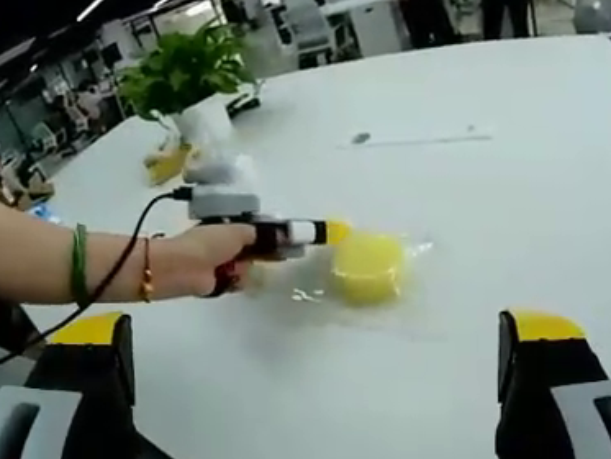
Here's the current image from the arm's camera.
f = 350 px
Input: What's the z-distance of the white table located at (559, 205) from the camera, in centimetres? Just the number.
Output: 34.4
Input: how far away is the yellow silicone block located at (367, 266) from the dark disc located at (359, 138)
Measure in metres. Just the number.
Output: 0.366
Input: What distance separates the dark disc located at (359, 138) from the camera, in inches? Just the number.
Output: 25.5
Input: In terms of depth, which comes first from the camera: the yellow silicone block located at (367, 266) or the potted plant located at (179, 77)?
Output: yellow silicone block
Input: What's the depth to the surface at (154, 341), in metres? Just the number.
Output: 0.415
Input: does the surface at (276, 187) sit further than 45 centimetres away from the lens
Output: Yes
